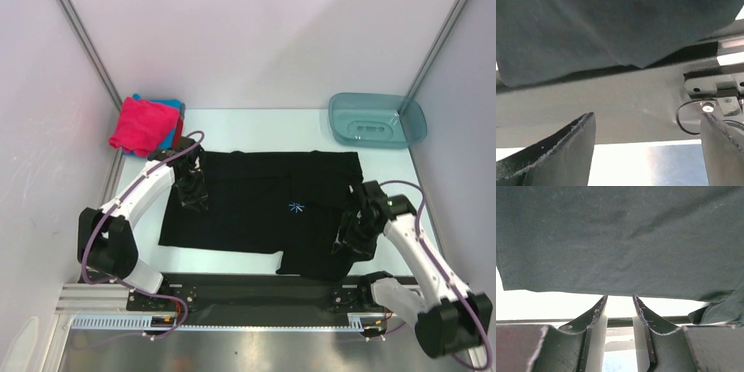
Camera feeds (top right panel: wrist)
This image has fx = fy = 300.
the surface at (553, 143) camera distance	3.9 inches
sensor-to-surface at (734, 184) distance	3.7 inches
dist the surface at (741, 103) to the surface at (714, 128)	5.2 inches
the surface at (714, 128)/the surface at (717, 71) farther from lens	the surface at (717, 71)
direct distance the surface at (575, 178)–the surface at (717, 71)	6.1 inches
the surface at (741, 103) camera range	9.1 inches
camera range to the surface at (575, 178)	4.3 inches
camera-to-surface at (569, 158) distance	4.0 inches
